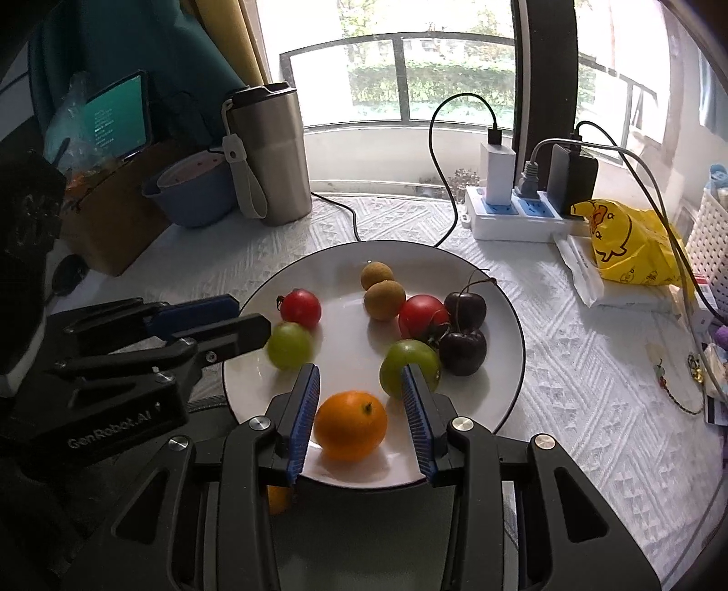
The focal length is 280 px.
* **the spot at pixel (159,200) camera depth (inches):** 11.0
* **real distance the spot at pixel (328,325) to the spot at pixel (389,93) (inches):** 70.0
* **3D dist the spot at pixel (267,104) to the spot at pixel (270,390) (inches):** 9.9
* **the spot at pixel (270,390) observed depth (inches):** 6.2
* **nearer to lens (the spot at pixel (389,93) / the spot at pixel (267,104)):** spot at pixel (267,104)
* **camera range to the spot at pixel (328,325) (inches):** 7.7
